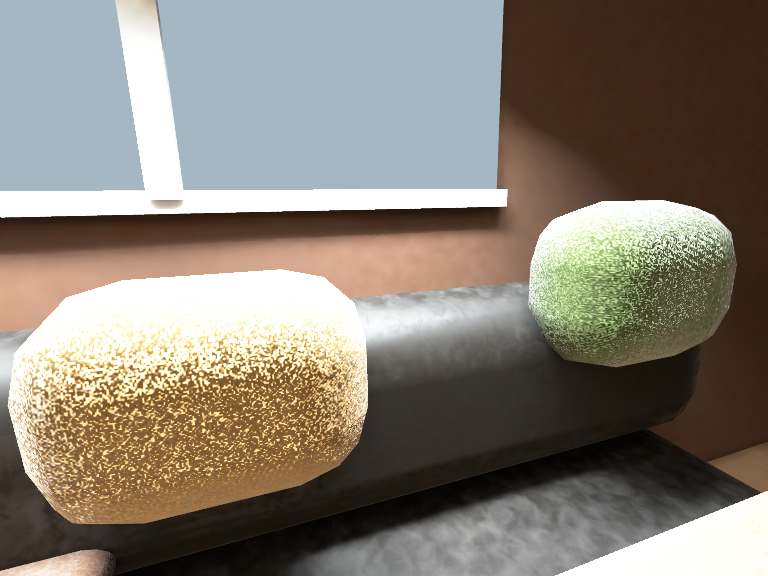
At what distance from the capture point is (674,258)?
2.193 feet

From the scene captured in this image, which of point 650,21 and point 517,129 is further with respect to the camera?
point 650,21

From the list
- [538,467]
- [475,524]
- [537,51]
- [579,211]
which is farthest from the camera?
[537,51]

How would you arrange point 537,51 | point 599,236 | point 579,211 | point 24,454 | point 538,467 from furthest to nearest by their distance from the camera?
point 537,51
point 538,467
point 579,211
point 599,236
point 24,454

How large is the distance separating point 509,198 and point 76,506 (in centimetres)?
115.9

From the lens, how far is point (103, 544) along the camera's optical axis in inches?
23.09

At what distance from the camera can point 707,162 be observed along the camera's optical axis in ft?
4.37

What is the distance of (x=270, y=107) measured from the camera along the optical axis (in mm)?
826

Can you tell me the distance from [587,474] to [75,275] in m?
1.34

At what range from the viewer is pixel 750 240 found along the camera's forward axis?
1.49m

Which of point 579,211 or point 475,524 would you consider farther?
point 475,524

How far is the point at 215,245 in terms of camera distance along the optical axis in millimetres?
872

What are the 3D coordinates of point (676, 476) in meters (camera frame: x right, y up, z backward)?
(0.759, -0.489, -0.916)

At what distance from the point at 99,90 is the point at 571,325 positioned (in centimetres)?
108.1

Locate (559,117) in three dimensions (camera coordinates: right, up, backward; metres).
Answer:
(0.547, 0.531, -1.101)

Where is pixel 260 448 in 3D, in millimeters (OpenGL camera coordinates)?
(-168, -219, -482)

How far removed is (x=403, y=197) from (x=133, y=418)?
0.75 metres

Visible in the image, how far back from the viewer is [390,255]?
1016 millimetres

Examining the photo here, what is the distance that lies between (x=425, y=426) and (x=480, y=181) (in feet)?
2.27

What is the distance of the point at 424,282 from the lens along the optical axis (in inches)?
41.92

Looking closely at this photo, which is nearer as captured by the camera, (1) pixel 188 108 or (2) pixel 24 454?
(2) pixel 24 454

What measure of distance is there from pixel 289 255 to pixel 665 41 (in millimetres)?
1409

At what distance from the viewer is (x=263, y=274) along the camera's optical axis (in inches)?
22.06
